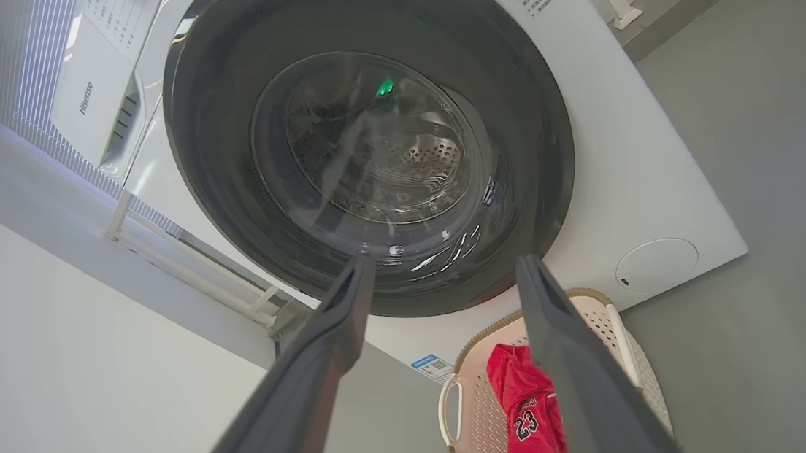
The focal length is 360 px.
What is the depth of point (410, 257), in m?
0.515
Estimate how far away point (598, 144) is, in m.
0.396
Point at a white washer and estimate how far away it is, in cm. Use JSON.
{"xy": [647, 235], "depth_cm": 45.9}
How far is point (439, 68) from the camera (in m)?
0.337
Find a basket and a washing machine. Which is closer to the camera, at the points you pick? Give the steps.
Basket: pixel (478, 445), depth ≈ 50.5 cm
Washing machine: pixel (374, 100), depth ≈ 42.4 cm
Comparison: 42.4 < 50.5
Closer to the camera: washing machine
